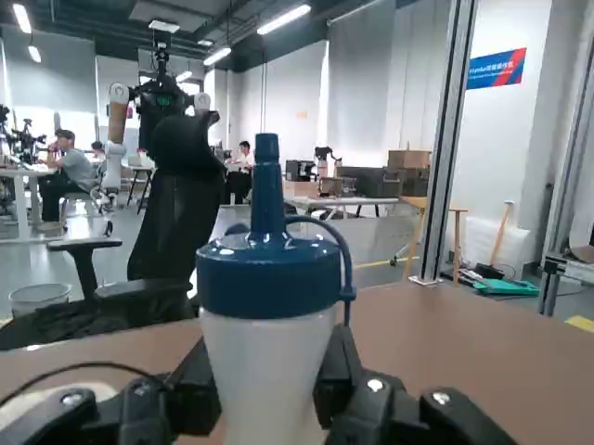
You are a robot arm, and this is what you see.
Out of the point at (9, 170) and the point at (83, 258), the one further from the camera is the point at (9, 170).
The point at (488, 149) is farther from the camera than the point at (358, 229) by 0.57 meters.
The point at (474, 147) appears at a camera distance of 3.48 meters.
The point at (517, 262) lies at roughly 3.17 meters from the camera.
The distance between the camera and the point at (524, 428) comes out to 0.38 meters.
